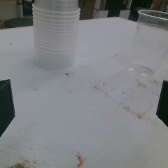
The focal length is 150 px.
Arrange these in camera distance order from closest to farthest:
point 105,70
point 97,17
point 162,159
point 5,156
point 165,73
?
point 5,156 < point 162,159 < point 105,70 < point 165,73 < point 97,17

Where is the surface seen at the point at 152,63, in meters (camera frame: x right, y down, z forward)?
(0.112, -0.034, 0.258)

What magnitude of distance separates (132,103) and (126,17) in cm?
275.9

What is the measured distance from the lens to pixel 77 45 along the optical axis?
345mm

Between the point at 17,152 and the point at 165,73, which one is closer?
the point at 17,152

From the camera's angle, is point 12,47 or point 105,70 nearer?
point 105,70

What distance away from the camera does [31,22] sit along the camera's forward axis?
1199 millimetres

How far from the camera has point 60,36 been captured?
0.715 ft

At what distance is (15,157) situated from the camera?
0.122 m

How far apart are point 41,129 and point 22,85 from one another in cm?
7.8

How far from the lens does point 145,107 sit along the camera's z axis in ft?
0.663

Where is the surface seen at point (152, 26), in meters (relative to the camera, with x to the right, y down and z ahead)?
(0.097, -0.082, 0.222)

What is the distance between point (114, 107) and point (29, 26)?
0.345 meters

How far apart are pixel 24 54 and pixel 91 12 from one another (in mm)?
2615

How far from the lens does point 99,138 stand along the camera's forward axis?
15.2cm

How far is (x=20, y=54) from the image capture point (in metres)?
0.270

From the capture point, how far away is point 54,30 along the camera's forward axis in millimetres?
211
